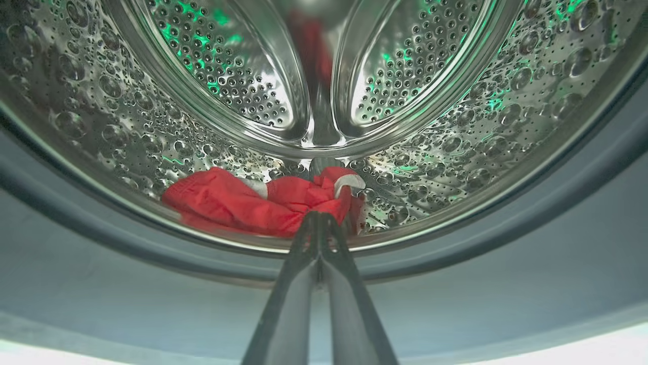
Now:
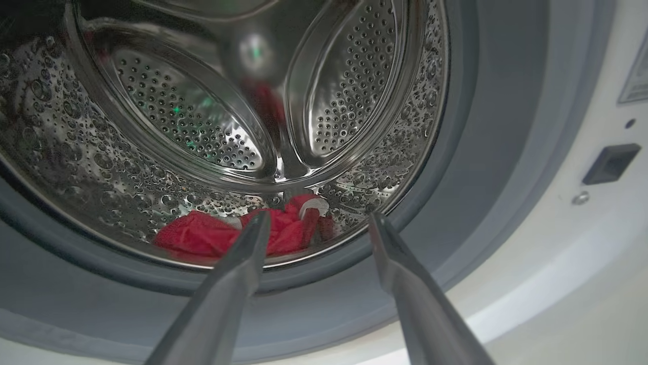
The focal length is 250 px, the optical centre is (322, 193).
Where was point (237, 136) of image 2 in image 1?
[268, 84]
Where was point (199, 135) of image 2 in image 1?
[225, 75]
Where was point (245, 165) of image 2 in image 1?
[271, 121]
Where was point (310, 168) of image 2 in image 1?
[343, 137]
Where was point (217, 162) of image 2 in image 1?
[241, 112]
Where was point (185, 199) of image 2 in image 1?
[201, 150]
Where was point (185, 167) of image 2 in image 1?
[204, 112]
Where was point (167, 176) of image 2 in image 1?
[182, 119]
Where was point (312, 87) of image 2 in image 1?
[372, 38]
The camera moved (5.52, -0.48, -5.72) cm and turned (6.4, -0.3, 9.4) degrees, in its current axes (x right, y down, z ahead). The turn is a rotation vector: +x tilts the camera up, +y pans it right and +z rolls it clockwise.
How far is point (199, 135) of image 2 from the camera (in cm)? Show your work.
In image 1: (225, 75)
Lens distortion: small
With the camera's turn undone = (225, 75) rotated by (-6.4, 0.3, -9.4) degrees = (215, 124)
Shift in x = 215 − 199 = 16 px
Pixels from centre = 215 − 322 = -107 px
Depth = (focal length × move right − pixels from centre × move ahead) ÷ shift = (250 × 5.52 − (-107) × (-5.72)) ÷ 16 = (1380 − 612.04) ÷ 16 = 767.96 ÷ 16 = 48.0 cm
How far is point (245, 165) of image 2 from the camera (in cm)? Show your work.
In image 1: (271, 121)
Lens distortion: small
With the camera's turn undone = (271, 121) rotated by (-6.4, 0.3, -9.4) degrees = (265, 159)
Shift in x = 265 − 245 = 20 px
Pixels from centre = 265 − 322 = -57 px
Depth = (focal length × move right − pixels from centre × move ahead) ÷ shift = (250 × 5.52 − (-57) × (-5.72)) ÷ 20 = (1380 − 326.04) ÷ 20 = 1053.96 ÷ 20 = 52.7 cm
